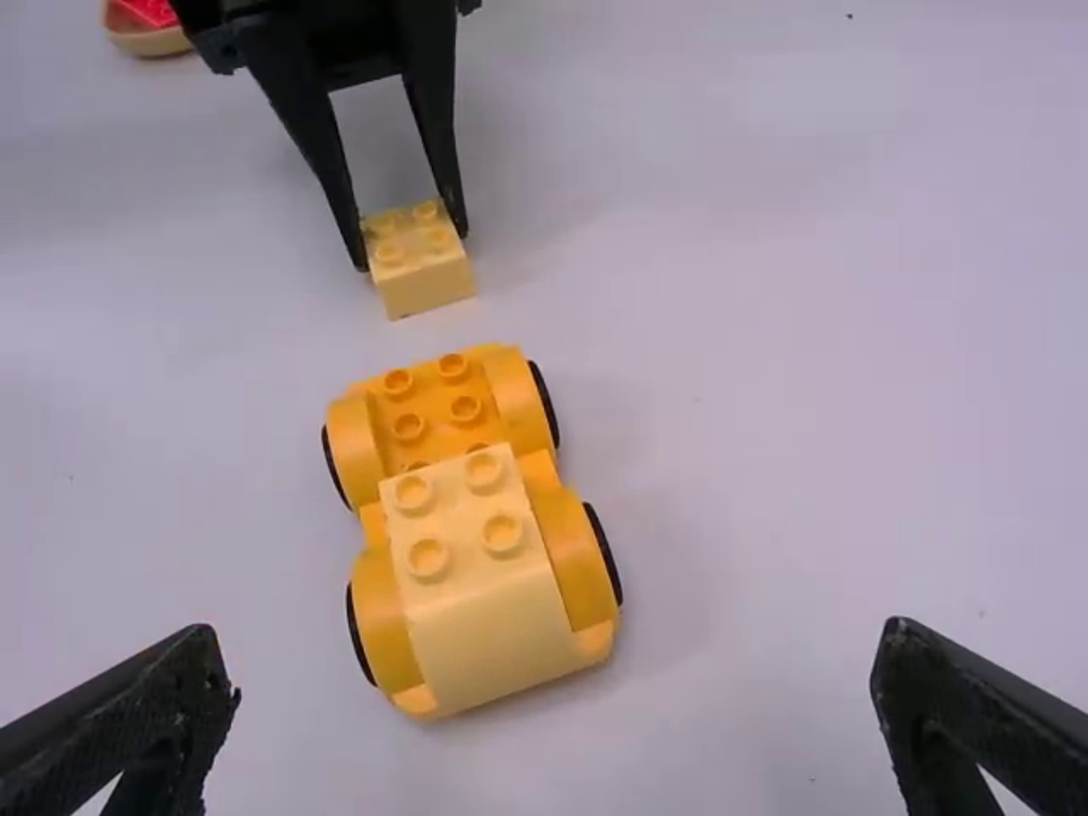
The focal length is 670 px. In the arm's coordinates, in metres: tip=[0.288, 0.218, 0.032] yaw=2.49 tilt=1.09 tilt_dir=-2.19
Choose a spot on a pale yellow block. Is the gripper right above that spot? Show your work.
Pale yellow block: pixel (485, 587)
Going straight down, the gripper lands at: (576, 750)
Offset right in the picture ~ -0.016 m
Offset up in the picture ~ 0.024 m
Picture right, in the arm's axes = (cos(yaw), sin(yaw)) = (cos(2.49), sin(2.49)) = (-0.795, 0.606)
Picture up, in the arm's axes = (-sin(yaw), cos(yaw)) = (-0.606, -0.795)
Move = offset right * picture right + offset up * picture up = -0.016 * (-0.795, 0.606) + 0.024 * (-0.606, -0.795) = (-0.002, -0.029) m
Goal = tip + move = (0.288, 0.218) + (-0.002, -0.029) = (0.286, 0.189) m
Distance to move = sqrt((-0.002)**2 + (-0.029)**2) = 0.029 m
Lined up (within 0.02 m)? 0.029 >= 0.02, so no
